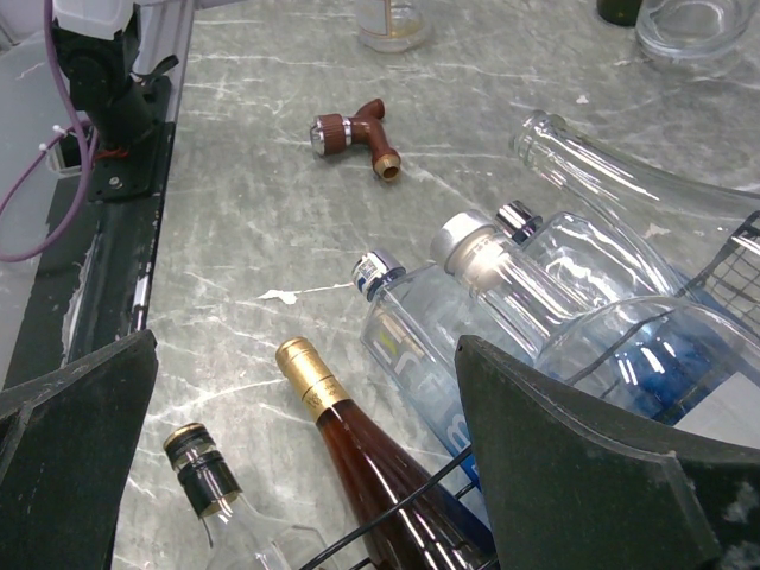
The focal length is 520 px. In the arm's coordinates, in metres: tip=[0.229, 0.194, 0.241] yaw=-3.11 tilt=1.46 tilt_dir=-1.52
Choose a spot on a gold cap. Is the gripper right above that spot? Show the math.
Gold cap: at (318, 388)
Where the gripper would land: (363, 488)
Offset right in the image ~ -0.026 m
Offset up in the image ~ 0.063 m
Image right, in the arm's axes = (cos(yaw), sin(yaw)) = (cos(-3.11), sin(-3.11)) = (-1.000, -0.032)
Image up, in the arm's axes = (-sin(yaw), cos(yaw)) = (0.032, -1.000)
Move = offset right * image right + offset up * image up = -0.026 * (-1.000, -0.032) + 0.063 * (0.032, -1.000) = (0.028, -0.062) m
Goal = tip + move = (0.229, 0.194) + (0.028, -0.062) = (0.257, 0.132) m
Distance to move = sqrt(0.028**2 + (-0.062)**2) = 0.068 m
Lined up (within 0.02 m)? 0.068 >= 0.02, so no
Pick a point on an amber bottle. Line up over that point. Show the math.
Amber bottle: at (434, 537)
Where the gripper would land: (363, 488)
Offset right in the image ~ 0.038 m
Offset up in the image ~ -0.028 m
Image right, in the arm's axes = (cos(yaw), sin(yaw)) = (cos(-3.11), sin(-3.11)) = (-1.000, -0.032)
Image up, in the arm's axes = (-sin(yaw), cos(yaw)) = (0.032, -1.000)
Move = offset right * image right + offset up * image up = 0.038 * (-1.000, -0.032) + (-0.028) * (0.032, -1.000) = (-0.039, 0.027) m
Goal = tip + move = (0.229, 0.194) + (-0.039, 0.027) = (0.190, 0.221) m
Distance to move = sqrt((-0.039)**2 + 0.027**2) = 0.047 m
Lined up before the move (within 0.02 m)? 0.047 >= 0.02, so no
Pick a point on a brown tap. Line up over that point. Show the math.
Brown tap: at (336, 131)
Where the gripper would land: (363, 488)
Offset right in the image ~ -0.013 m
Offset up in the image ~ 0.333 m
Image right, in the arm's axes = (cos(yaw), sin(yaw)) = (cos(-3.11), sin(-3.11)) = (-1.000, -0.032)
Image up, in the arm's axes = (-sin(yaw), cos(yaw)) = (0.032, -1.000)
Move = offset right * image right + offset up * image up = -0.013 * (-1.000, -0.032) + 0.333 * (0.032, -1.000) = (0.024, -0.333) m
Goal = tip + move = (0.229, 0.194) + (0.024, -0.333) = (0.253, -0.139) m
Distance to move = sqrt(0.024**2 + (-0.333)**2) = 0.334 m
Lined up before the move (within 0.02 m)? 0.334 >= 0.02, so no
